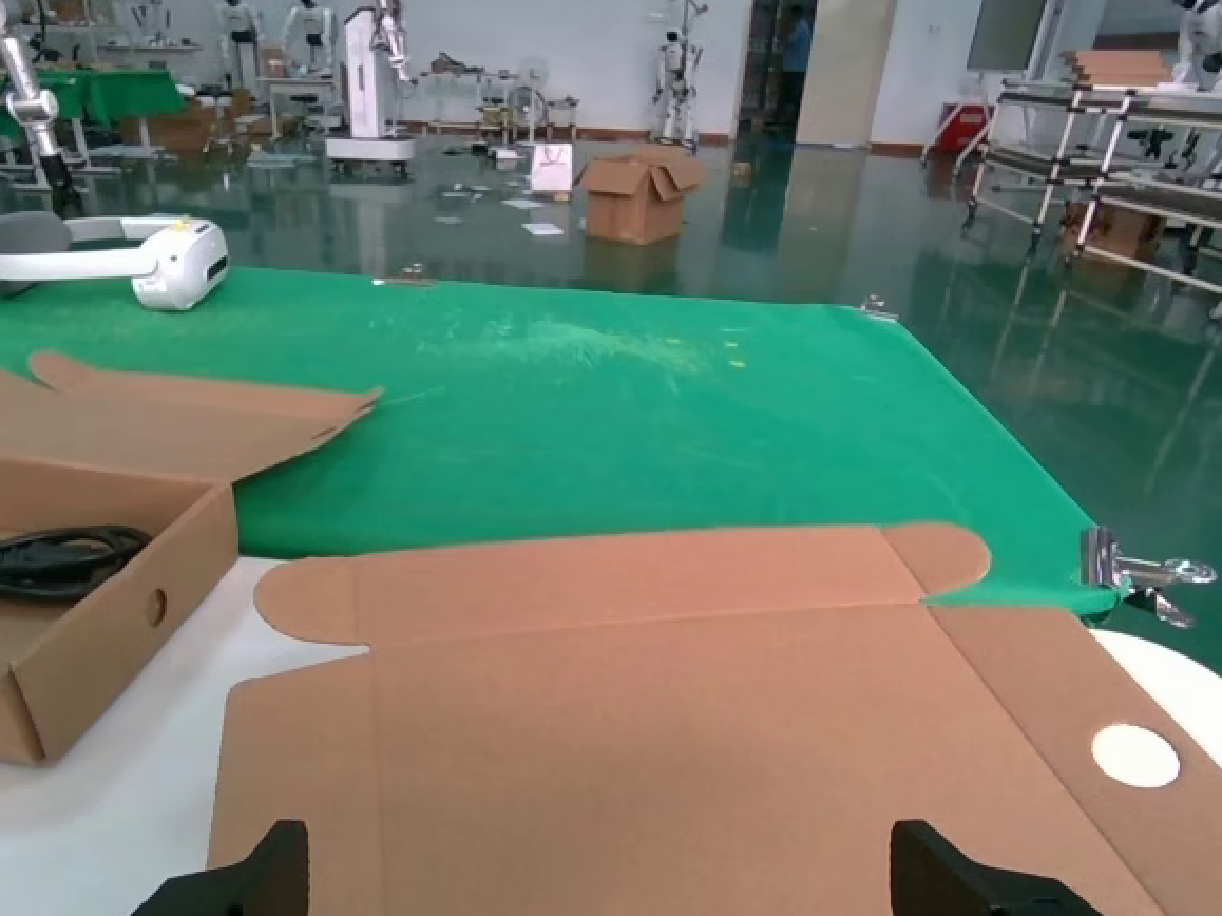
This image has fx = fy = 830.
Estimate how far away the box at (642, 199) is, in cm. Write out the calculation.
Physical size ≈ 41.0 cm
Opposite edges: (642, 146), (642, 243)
Size in pixels = 243 - 146 = 97 px
Depth = focal length × physical size / size in pixels = 830 × 41.0 / 97 = 350.8 cm
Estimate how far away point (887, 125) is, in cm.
575.2
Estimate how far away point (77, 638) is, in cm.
35.5
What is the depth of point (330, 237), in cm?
390.8
